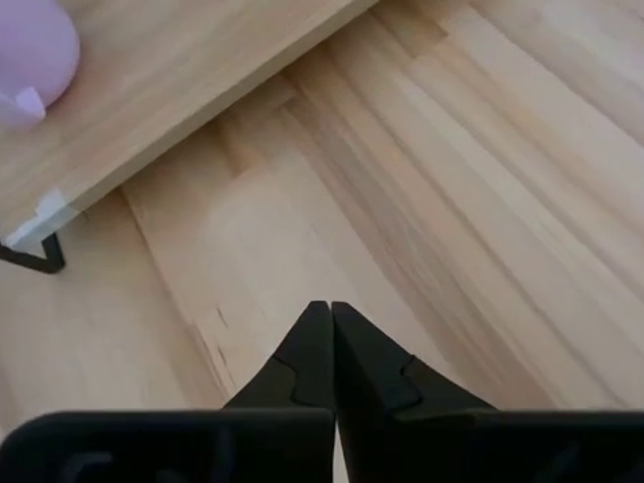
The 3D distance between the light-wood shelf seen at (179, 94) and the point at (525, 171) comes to 197 millimeters.
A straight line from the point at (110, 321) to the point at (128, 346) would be 21 millimeters long.
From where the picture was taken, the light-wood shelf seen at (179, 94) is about 249 millimeters away.
